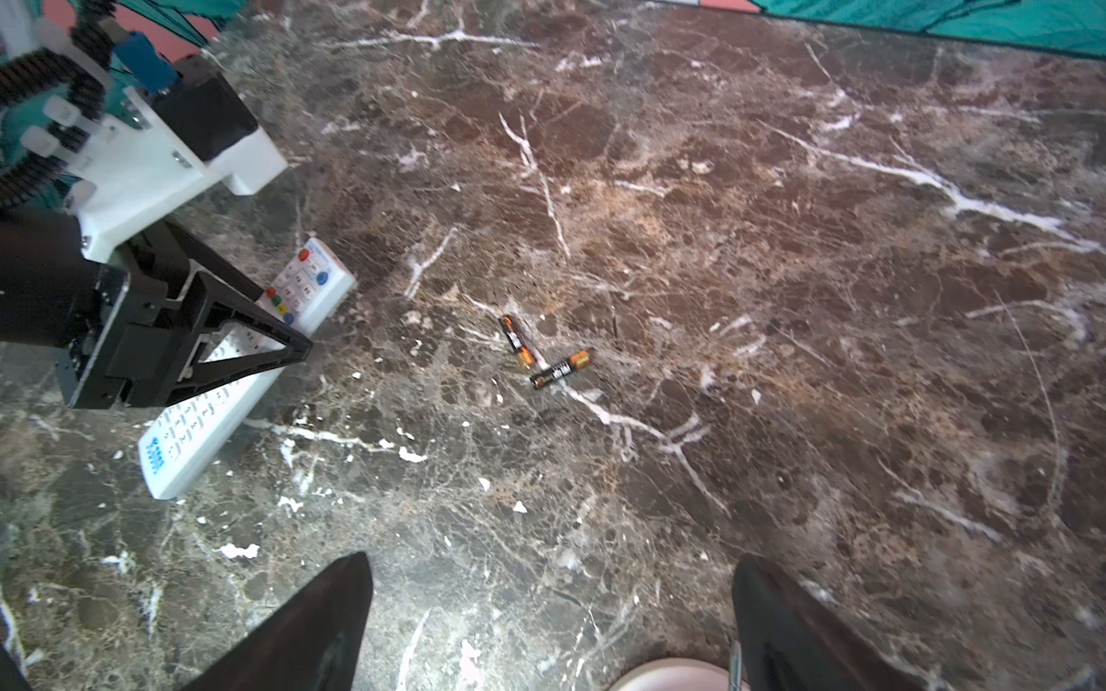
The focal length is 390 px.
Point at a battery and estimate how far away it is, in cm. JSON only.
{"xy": [578, 361], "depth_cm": 26.6}
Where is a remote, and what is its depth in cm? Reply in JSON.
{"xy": [182, 440], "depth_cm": 25.7}
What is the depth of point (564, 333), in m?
0.283
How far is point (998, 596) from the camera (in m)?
0.194
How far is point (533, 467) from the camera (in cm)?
25.5
